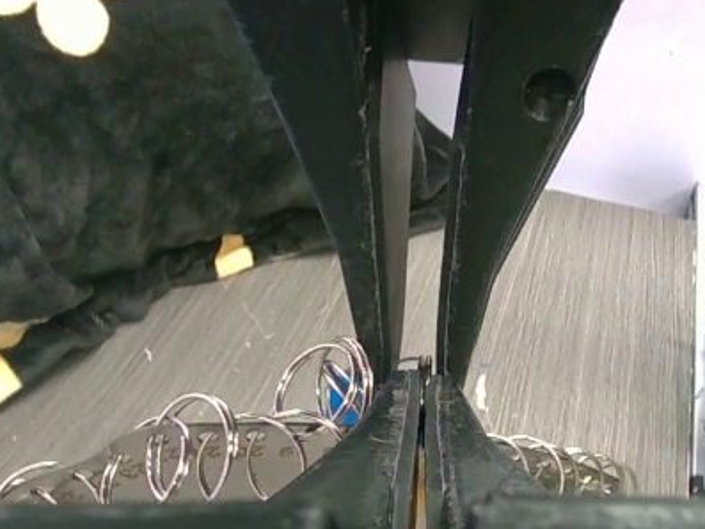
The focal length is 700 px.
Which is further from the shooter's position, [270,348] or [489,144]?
[270,348]

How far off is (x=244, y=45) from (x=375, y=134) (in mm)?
423

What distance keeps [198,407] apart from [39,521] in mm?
477

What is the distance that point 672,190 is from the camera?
28.51 inches

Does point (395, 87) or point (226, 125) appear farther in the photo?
point (226, 125)

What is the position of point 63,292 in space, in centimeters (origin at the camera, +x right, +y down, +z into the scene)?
(-19.4, 1.9, 49.3)

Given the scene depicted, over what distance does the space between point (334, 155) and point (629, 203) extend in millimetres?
701

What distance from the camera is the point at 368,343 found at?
0.151 meters

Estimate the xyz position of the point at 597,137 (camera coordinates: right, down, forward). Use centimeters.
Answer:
(25.8, -13.4, 71.8)

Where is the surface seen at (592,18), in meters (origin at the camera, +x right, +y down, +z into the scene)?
(0.033, -0.034, 0.094)

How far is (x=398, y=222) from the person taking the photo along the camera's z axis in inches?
5.89

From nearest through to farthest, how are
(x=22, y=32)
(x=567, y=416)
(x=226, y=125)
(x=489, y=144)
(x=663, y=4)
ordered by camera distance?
(x=489, y=144) < (x=22, y=32) < (x=567, y=416) < (x=226, y=125) < (x=663, y=4)

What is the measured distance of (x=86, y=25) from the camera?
18.28 inches

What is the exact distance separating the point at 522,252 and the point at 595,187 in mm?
194

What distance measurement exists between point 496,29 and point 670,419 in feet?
1.492

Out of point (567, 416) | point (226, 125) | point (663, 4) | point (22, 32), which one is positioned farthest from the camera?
point (663, 4)

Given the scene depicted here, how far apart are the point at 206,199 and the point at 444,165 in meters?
0.249

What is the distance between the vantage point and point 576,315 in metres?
0.558

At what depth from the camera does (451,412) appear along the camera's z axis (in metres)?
0.115

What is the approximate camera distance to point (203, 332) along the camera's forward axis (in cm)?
55.0

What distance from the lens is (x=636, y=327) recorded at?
547 mm

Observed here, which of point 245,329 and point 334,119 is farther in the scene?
point 245,329

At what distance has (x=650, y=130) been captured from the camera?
693mm
